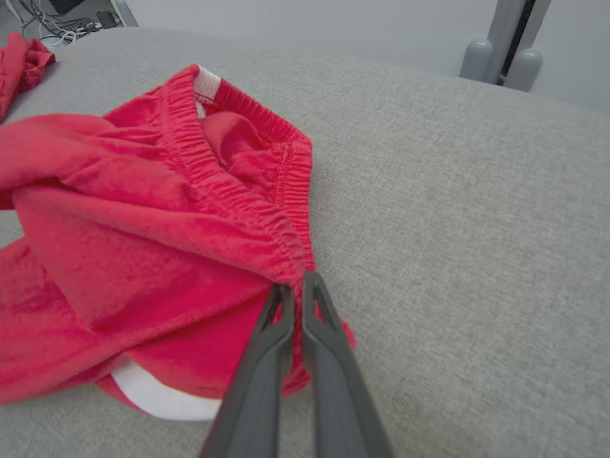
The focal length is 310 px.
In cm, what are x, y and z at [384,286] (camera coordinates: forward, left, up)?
(15.3, -3.9, -2.8)

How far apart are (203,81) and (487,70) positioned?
519 mm

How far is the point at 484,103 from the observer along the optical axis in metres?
0.240

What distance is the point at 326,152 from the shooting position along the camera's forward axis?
0.213 metres

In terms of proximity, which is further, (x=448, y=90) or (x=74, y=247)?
(x=448, y=90)

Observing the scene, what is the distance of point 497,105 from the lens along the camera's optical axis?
0.778 feet

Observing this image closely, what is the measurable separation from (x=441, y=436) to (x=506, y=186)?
140mm

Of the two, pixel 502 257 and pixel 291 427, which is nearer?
pixel 291 427

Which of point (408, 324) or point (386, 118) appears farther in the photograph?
point (386, 118)

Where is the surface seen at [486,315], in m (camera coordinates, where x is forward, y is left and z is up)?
(0.143, -0.081, -0.039)

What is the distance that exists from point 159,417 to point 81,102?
12.11 inches

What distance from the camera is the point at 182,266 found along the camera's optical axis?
0.119 m

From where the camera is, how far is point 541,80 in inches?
18.58

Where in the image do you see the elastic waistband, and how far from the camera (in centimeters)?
[232, 191], 13.1 centimeters

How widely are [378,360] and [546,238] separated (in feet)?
0.360

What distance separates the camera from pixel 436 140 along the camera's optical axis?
0.700 ft

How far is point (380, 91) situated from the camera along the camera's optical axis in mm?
257

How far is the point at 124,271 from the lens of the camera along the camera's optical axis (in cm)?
11.7
